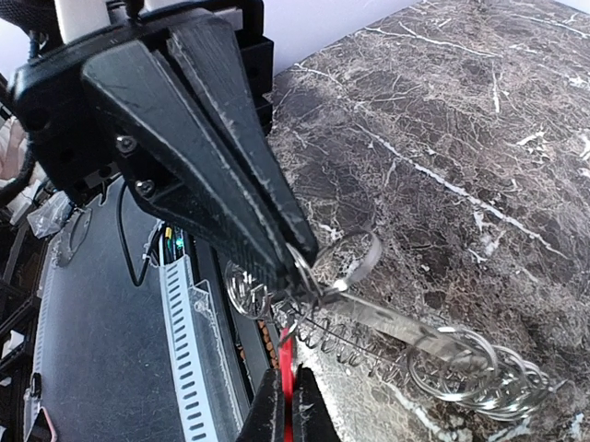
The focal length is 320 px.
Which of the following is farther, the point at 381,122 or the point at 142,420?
the point at 381,122

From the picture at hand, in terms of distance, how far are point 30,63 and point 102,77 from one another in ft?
0.12

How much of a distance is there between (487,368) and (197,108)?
0.23 metres

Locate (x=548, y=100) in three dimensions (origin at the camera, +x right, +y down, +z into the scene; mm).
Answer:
(306, -141, 261)

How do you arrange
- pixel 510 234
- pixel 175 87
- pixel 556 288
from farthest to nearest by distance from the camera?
pixel 510 234 > pixel 556 288 > pixel 175 87

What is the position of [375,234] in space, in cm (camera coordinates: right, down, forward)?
(8.1, 1.1, 28.0)

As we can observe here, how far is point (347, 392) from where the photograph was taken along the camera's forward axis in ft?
0.70

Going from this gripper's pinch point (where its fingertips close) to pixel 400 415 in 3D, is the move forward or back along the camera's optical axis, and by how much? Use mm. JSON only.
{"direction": "forward", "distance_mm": 93}

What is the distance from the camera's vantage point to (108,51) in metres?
0.07

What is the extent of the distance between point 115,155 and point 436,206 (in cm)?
26.2

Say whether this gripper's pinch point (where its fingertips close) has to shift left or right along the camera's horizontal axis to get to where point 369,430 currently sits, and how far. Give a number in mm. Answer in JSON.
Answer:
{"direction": "right", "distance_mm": 60}

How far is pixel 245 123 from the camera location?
2.94 inches

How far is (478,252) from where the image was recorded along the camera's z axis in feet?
0.74

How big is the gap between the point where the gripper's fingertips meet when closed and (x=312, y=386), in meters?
0.02

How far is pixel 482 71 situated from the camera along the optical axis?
331mm

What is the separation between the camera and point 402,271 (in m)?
0.25

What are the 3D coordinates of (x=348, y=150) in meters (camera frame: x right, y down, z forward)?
(0.073, -0.083, 0.357)

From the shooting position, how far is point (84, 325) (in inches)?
15.73

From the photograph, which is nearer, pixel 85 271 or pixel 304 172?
pixel 304 172

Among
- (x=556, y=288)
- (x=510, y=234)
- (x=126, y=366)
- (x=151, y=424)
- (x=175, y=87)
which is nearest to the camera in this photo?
(x=175, y=87)

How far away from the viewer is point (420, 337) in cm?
20.8

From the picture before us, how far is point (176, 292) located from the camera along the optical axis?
349 mm

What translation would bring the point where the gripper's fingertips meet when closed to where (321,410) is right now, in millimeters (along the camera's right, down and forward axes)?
(8, -6, -26)

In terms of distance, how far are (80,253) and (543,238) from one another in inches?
27.46

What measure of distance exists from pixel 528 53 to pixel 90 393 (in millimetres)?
757

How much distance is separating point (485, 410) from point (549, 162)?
0.763ft

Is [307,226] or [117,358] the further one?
[117,358]
